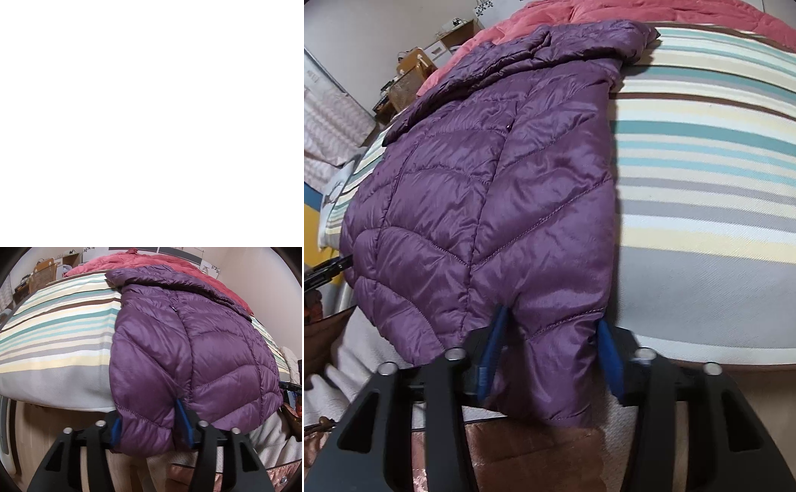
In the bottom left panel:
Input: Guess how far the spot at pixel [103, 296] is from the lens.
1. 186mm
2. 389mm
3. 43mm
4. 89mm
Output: 1. 186mm
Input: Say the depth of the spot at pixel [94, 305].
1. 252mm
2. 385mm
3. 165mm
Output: 3. 165mm
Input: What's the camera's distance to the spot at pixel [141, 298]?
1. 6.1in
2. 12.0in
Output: 1. 6.1in
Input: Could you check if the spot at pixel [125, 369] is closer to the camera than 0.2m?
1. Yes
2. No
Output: 1. Yes
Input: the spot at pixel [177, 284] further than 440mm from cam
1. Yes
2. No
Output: 2. No
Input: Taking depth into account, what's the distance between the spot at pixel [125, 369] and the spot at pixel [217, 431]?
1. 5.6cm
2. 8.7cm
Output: 2. 8.7cm
